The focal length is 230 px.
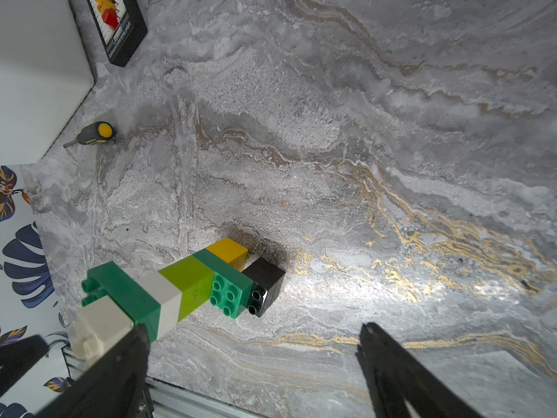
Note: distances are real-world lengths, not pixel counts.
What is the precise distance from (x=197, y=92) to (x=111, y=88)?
0.574 ft

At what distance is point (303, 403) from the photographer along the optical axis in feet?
0.873

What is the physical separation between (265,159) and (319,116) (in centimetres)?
6.3

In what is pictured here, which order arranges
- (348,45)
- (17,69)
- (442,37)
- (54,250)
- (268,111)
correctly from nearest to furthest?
(442,37)
(348,45)
(268,111)
(17,69)
(54,250)

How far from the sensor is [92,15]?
0.286 metres

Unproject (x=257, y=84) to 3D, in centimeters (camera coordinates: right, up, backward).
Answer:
(-2.2, 11.3, -22.2)

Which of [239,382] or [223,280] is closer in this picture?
[223,280]

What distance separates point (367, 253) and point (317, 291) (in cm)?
6.1

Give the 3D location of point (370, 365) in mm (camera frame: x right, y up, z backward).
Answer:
(34, -55, -93)

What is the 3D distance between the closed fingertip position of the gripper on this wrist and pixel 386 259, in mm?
143

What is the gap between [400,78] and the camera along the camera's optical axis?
0.175m

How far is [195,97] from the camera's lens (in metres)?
0.257

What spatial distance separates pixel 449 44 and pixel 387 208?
0.107 metres

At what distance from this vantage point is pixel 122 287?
0.538ft

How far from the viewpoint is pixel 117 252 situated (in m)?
0.388

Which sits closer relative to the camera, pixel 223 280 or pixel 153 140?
pixel 223 280

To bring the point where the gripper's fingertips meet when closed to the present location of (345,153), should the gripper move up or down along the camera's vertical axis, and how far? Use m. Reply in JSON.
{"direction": "up", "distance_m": 0.092}

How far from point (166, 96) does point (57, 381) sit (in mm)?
775

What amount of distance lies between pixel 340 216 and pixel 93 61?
41.9 centimetres

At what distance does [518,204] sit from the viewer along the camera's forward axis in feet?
0.530

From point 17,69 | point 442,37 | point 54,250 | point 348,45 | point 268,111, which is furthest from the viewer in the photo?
point 54,250

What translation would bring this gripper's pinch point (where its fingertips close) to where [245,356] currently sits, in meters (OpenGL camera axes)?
(-0.035, -0.123, -0.197)

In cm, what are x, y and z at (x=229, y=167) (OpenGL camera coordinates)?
(-5.5, 4.3, -25.4)

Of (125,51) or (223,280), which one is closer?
(223,280)

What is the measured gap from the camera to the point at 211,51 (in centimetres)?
23.8

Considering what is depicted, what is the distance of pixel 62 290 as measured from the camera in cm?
53.2

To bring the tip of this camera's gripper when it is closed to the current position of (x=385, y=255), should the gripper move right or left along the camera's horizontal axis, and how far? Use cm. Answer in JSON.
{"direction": "right", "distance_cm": 9.4}
